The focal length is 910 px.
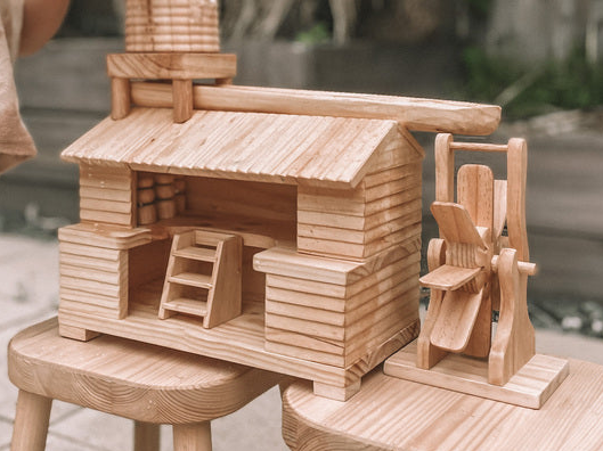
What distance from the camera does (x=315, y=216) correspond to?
959 millimetres

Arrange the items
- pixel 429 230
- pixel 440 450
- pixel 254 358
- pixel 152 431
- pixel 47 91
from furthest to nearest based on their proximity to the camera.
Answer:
pixel 47 91 > pixel 429 230 > pixel 152 431 > pixel 254 358 > pixel 440 450

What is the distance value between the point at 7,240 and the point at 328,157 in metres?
2.59

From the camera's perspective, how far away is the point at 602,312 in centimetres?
246

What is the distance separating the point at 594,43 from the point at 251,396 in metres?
2.52

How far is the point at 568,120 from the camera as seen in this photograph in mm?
2834

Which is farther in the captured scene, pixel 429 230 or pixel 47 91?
pixel 47 91

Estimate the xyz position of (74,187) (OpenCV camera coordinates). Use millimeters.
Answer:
(-859, -144, 3394)

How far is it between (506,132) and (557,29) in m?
0.78

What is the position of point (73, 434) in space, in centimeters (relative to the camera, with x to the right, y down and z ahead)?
(-45, 42, 181)

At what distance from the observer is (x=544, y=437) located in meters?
0.88

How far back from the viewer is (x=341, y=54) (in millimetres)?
2860

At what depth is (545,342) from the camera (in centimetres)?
230

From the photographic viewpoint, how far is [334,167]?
91cm

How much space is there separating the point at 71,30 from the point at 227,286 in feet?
9.68

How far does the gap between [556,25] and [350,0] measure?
790mm

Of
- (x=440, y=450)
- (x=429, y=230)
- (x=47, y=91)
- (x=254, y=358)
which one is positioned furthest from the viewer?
(x=47, y=91)

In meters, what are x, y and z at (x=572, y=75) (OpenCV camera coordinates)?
(0.90, -0.50, 3.04)

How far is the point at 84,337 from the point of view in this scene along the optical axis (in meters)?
1.12

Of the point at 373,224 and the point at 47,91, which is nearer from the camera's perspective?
the point at 373,224

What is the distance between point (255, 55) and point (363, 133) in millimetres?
1936

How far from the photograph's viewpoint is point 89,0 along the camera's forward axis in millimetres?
3784

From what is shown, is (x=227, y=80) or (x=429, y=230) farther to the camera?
(x=429, y=230)
